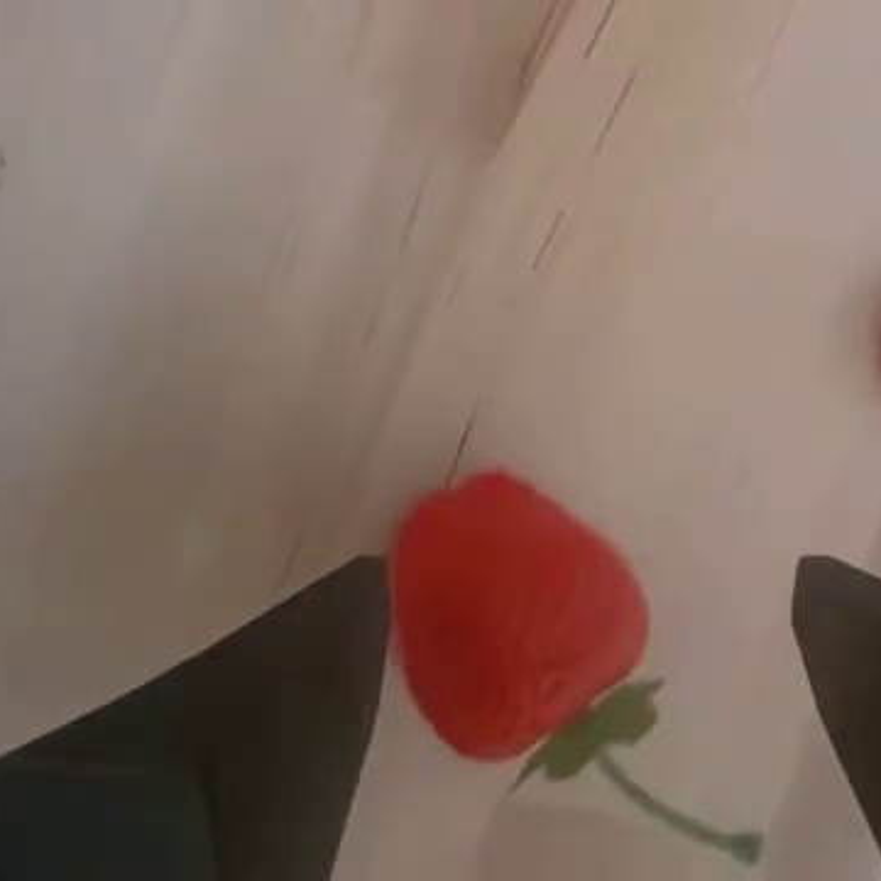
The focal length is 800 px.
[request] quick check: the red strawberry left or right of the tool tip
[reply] Left
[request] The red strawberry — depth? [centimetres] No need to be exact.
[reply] 11 centimeters
